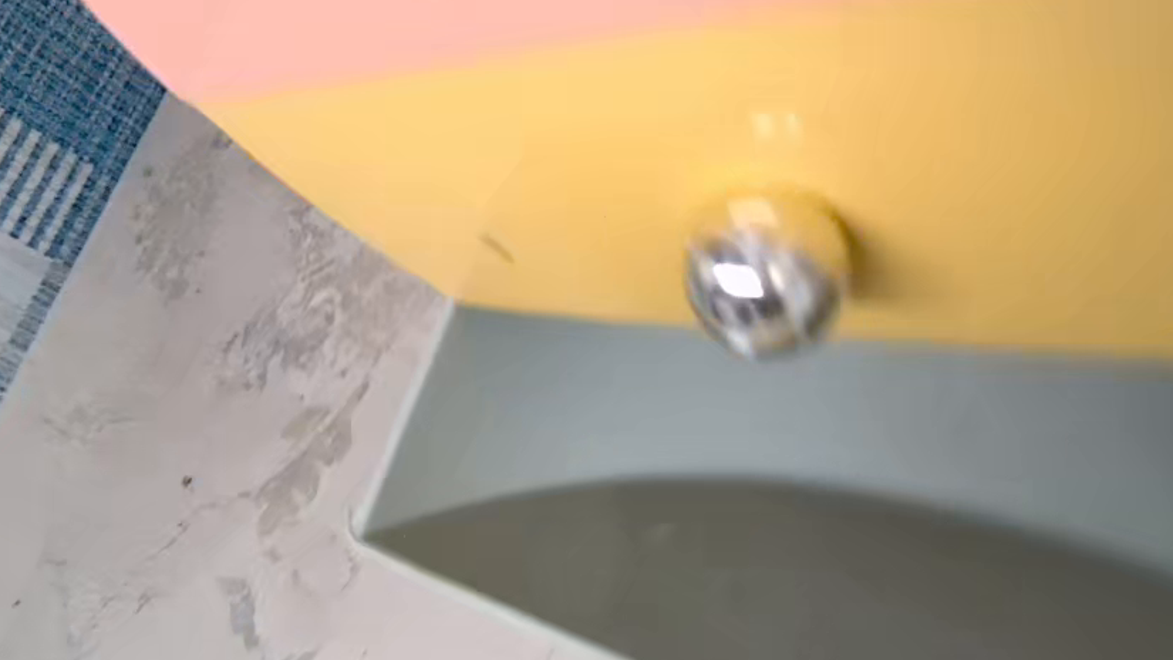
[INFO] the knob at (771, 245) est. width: 1.9 centimetres
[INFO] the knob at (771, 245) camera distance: 11.1 centimetres
